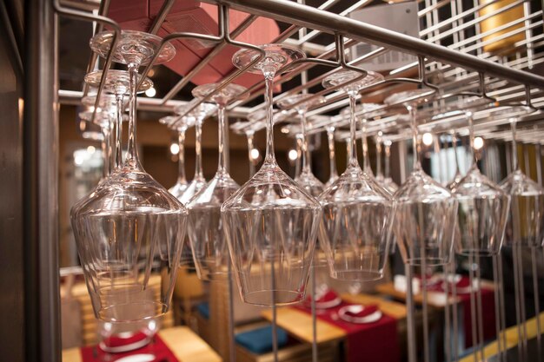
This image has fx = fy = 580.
<question>Let me check the distance from the clear glassware at (130, 216) to the glass stem at (132, 118). (in mm) Answer in a sentence.</question>
<answer>A string stretched from the clear glassware at (130, 216) to the glass stem at (132, 118) would measure 76mm.</answer>
<question>How wide does the hand have to open to take the clear glassware at (130, 216)? (in mm) Answer in a sentence.</question>
<answer>The clear glassware at (130, 216) measures 89mm across.</answer>
<question>Going by actual dimensions, which is the bigger object here, the glass stem at (132, 118) or the clear glassware at (130, 216)? Answer in a sentence.</question>
<answer>In actual size, the bigger of the clear glassware at (130, 216) and the glass stem at (132, 118) is the clear glassware.</answer>
